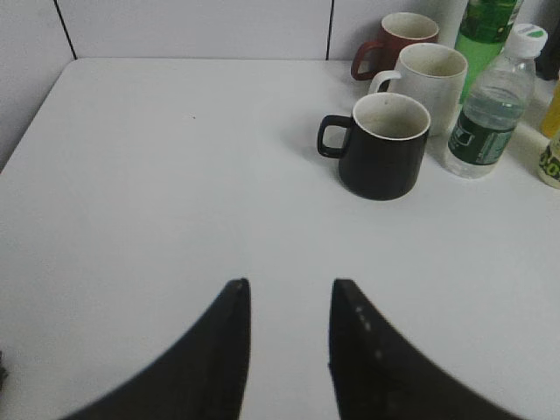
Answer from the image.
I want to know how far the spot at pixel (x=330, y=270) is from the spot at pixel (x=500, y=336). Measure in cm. They're about 15.5 cm apart.
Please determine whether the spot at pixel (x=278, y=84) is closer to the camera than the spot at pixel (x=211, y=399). No.
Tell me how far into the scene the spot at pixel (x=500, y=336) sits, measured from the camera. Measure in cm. Depth: 37.2 cm.
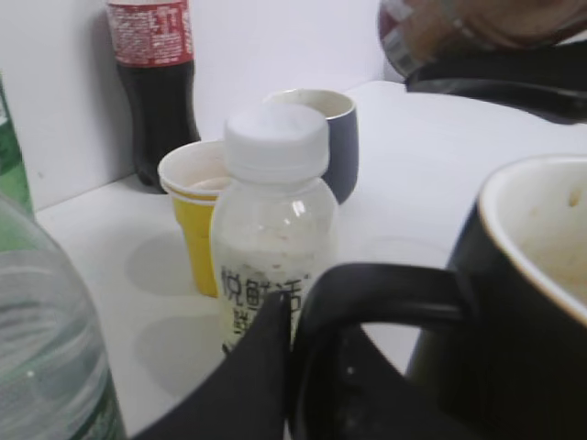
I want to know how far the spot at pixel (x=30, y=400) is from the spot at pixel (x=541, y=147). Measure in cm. They're about 53.0 cm apart.
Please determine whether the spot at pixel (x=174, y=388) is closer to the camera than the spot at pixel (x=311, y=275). No.
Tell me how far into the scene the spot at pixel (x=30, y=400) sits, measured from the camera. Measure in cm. Depth: 12.0 cm.
